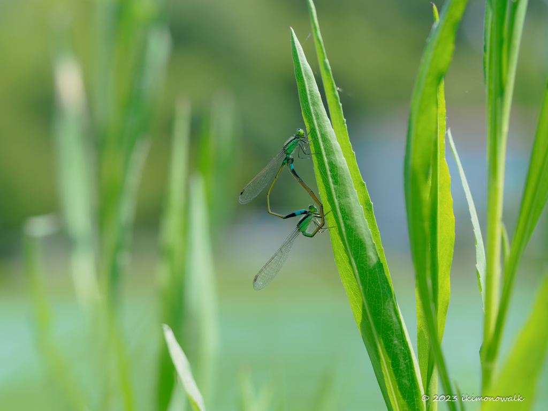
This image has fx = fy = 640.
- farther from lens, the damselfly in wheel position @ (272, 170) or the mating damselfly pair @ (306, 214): damselfly in wheel position
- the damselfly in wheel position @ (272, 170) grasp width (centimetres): 1.7
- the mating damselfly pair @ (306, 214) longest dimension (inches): 1.4
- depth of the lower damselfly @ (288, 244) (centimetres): 14.5
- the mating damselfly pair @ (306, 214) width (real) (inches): 0.7
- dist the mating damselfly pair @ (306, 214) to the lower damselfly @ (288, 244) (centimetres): 1.5
